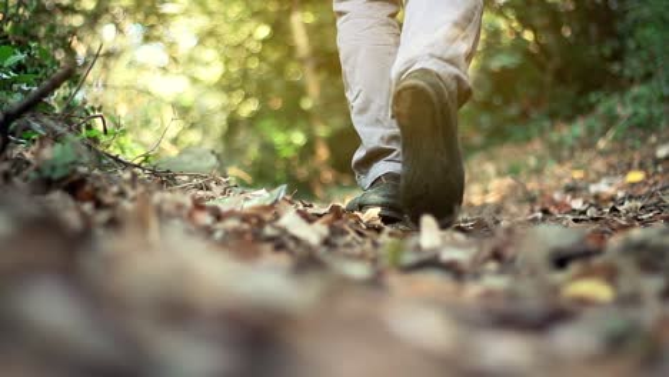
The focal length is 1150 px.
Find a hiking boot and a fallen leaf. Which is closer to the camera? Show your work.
Hiking boot: at (429, 147), depth ≈ 196.5 cm
Fallen leaf: at (589, 290), depth ≈ 135.6 cm
Comparison: 135.6 < 196.5
Answer: fallen leaf
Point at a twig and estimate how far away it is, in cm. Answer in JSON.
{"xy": [143, 167], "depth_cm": 209.0}
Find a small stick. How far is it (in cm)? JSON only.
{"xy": [82, 79], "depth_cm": 205.3}
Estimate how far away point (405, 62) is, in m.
2.020
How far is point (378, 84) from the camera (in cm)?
228.5
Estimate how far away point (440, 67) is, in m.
1.998
